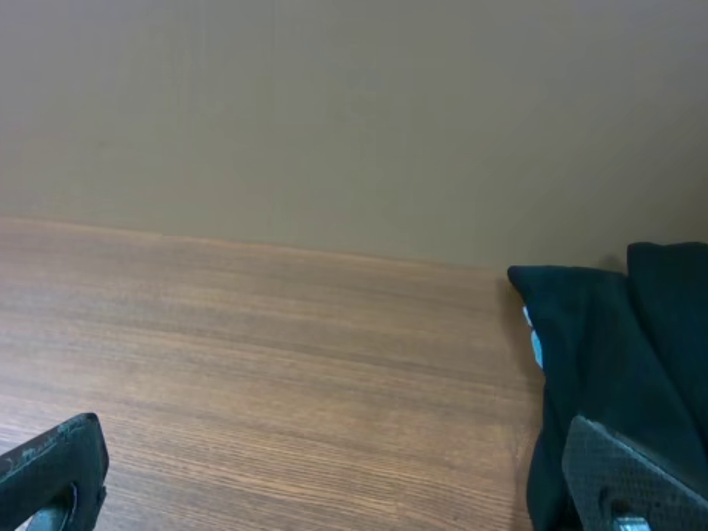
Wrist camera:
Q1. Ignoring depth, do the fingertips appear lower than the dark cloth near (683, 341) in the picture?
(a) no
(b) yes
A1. b

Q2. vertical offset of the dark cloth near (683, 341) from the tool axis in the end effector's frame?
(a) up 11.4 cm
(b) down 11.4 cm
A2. b

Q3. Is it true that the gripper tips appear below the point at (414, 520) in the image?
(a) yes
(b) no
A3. b

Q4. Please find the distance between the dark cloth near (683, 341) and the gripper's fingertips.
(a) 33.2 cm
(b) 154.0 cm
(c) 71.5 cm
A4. a

